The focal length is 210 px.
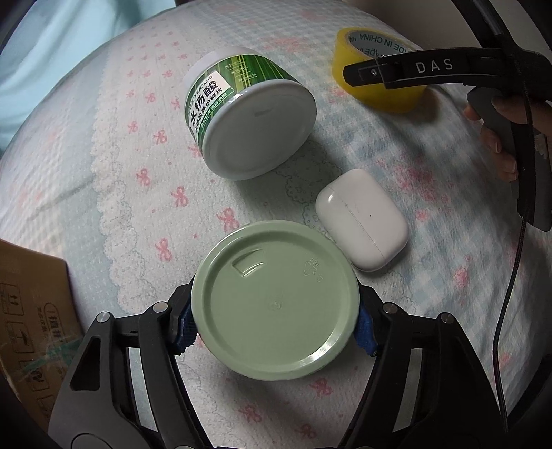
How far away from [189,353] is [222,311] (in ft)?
0.203

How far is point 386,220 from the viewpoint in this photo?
0.106m

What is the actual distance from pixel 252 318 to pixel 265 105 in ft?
0.293

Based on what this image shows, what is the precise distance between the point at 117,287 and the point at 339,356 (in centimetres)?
15.2

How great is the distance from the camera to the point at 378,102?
0.475 feet

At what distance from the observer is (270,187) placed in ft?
0.433

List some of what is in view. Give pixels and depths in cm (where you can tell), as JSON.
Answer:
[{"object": "brown box", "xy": [31, 317]}, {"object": "small white case", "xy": [362, 219], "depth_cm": 10.7}, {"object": "pale green tub", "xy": [276, 300], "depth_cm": 7.7}, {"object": "green label", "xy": [253, 70], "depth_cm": 8.1}, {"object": "bed cover", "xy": [120, 193], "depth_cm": 13.3}]

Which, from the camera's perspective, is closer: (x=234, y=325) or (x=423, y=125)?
(x=234, y=325)

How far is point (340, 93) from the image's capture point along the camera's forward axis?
6.10 inches

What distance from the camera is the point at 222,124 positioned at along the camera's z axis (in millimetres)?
84

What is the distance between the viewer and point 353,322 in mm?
74

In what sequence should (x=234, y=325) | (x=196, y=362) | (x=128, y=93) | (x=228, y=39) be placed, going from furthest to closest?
1. (x=228, y=39)
2. (x=128, y=93)
3. (x=196, y=362)
4. (x=234, y=325)

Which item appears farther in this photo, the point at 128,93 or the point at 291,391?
the point at 128,93

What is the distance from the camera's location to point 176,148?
143mm

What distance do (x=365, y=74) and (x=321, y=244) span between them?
0.114 meters

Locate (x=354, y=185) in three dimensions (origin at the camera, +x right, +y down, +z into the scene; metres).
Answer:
(0.044, -0.015, 0.113)

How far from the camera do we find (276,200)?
12.9 cm

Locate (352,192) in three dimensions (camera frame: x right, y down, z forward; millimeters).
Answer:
(42, -11, 112)
